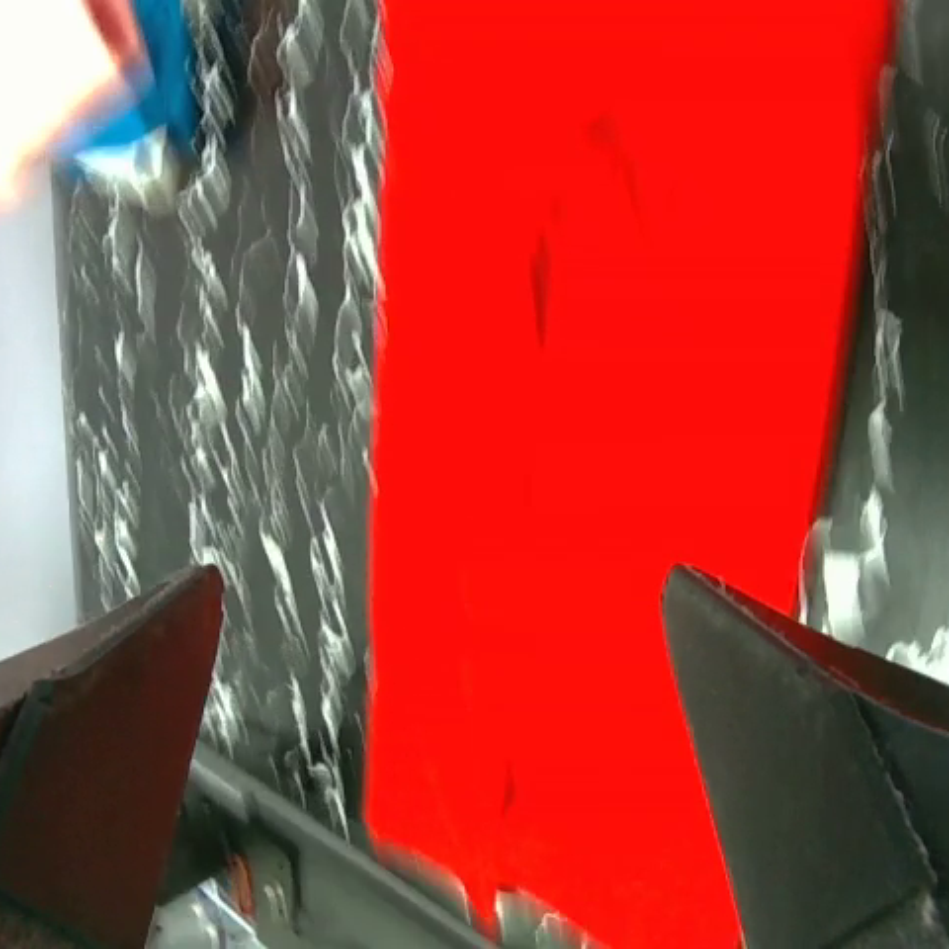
1. How far should the end effector advance along its axis to be level with the red cloth at (619, 248)?
A) 0.452 meters
B) 0.213 meters
C) 0.100 meters
D) 0.047 meters
B
2. How far is the red cloth at (619, 248) displaced sideways from the gripper fingers?
A) 0.077 meters to the right
B) 0.077 meters to the left
A
